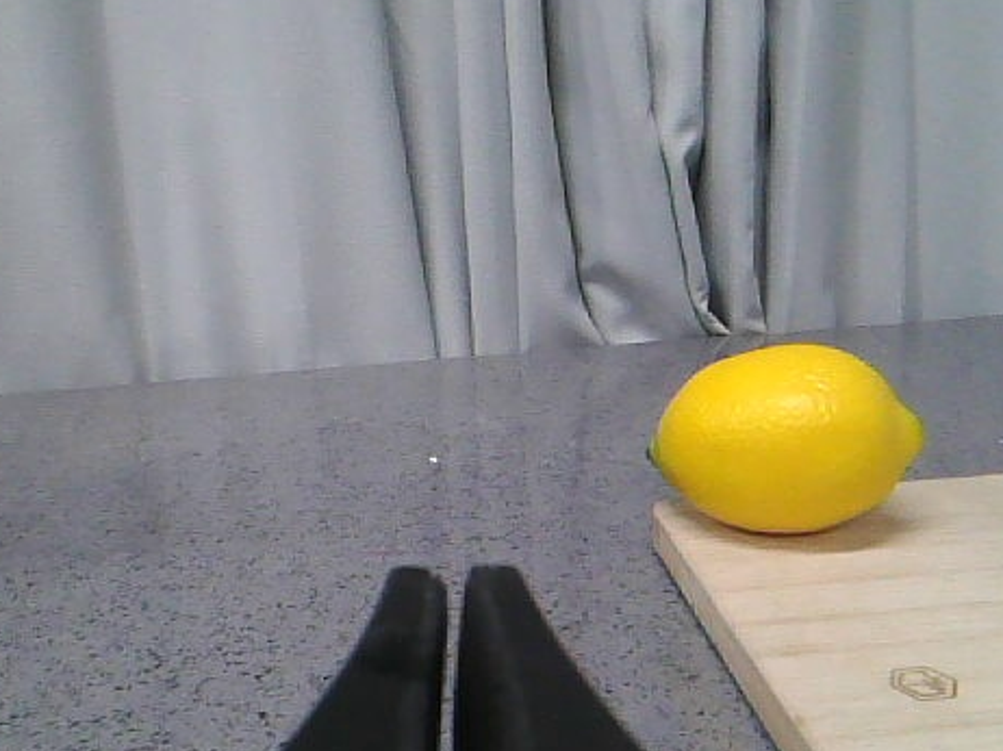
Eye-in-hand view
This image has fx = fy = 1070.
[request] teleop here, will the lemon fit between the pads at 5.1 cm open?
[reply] no
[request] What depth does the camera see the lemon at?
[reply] 35.6 cm
